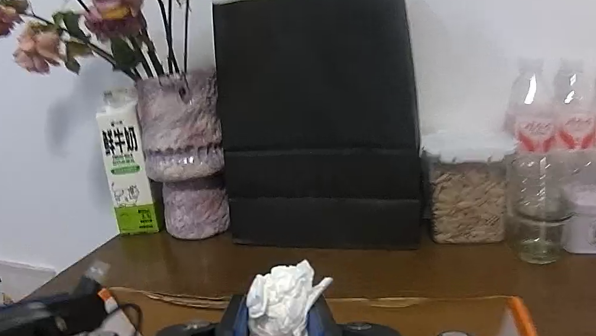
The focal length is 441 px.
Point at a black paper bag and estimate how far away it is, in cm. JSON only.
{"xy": [318, 128], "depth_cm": 54.2}
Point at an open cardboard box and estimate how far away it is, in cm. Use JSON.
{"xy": [521, 324], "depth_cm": 24.8}
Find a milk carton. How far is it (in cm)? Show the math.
Pixel: (126, 167)
Edge pixels: (113, 90), (139, 233)
Span in pixels = √((139 - 113)² + (233 - 90)²) = 145 px
Physical span ≈ 24.0 cm
Depth = focal length × physical span / span in pixels = 441 × 24.0 / 145 = 73.0 cm
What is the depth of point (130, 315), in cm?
37.1
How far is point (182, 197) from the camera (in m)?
0.643
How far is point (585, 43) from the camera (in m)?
0.477
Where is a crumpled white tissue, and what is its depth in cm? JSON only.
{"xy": [284, 307], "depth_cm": 14.3}
